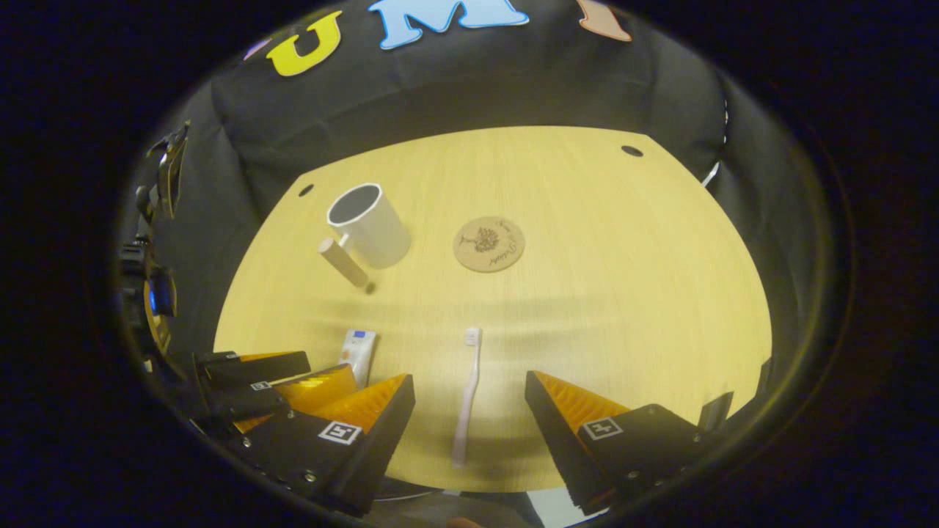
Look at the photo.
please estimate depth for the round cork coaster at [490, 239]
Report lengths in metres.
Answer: 0.286 metres from the camera.
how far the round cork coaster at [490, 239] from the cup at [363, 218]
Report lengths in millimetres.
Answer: 151 millimetres
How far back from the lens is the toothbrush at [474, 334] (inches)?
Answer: Around 8.8 inches.
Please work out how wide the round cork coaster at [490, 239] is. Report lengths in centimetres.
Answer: I'd say 8.7 centimetres.
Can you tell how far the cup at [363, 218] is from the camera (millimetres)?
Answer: Around 219 millimetres.
